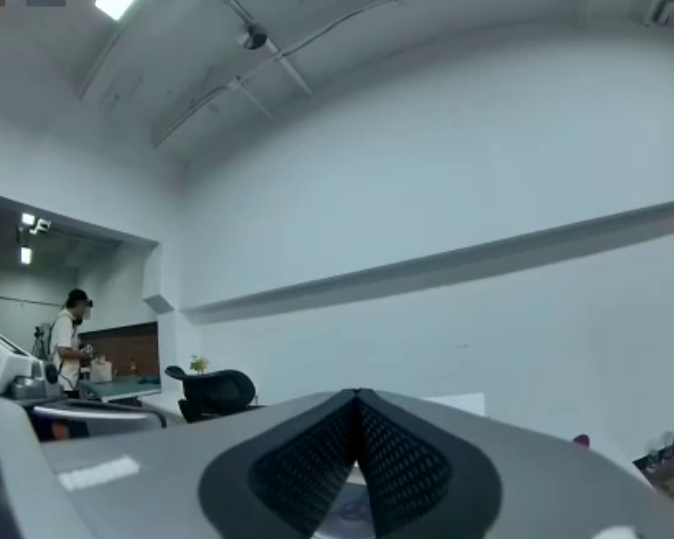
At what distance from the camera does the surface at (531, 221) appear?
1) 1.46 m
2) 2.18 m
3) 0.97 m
3
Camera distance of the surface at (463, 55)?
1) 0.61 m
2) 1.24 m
2
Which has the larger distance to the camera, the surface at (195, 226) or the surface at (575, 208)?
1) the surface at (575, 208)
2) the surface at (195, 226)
2
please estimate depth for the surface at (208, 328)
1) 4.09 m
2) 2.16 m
2
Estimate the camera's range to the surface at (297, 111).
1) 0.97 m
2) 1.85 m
2
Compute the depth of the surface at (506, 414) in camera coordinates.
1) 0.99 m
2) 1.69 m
1
